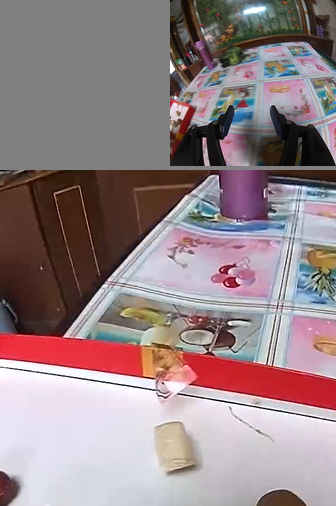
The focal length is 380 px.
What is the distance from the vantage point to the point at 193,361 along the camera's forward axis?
207 mm

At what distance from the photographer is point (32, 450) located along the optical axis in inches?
7.80

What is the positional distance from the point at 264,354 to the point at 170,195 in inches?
46.33

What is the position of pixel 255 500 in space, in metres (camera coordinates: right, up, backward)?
(0.040, -0.075, -0.162)

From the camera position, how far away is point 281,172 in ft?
3.725

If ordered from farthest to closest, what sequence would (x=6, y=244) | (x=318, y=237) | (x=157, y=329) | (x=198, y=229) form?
(x=6, y=244) → (x=198, y=229) → (x=318, y=237) → (x=157, y=329)

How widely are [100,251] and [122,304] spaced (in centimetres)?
125.7

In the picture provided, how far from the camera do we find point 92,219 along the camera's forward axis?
55.70 inches

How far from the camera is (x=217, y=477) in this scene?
0.174 meters

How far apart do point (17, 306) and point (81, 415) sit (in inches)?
60.41

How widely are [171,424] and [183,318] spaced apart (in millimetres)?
132

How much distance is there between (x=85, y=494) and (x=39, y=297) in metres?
1.477

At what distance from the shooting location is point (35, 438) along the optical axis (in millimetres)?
205

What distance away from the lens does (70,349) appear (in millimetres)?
231

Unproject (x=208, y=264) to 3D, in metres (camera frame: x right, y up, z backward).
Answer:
(0.038, 0.074, -0.370)

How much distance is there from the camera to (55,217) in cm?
134.2

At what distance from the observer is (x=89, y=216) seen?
1.400 metres

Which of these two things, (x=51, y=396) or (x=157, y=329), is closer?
(x=51, y=396)

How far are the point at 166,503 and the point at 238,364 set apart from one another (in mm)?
81

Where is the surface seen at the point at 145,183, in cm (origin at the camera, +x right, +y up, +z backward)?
(-10.0, 56.0, -129.5)

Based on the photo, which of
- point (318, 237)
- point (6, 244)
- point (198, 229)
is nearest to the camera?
point (318, 237)

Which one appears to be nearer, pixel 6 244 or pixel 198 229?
pixel 198 229

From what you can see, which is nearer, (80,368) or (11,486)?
(11,486)
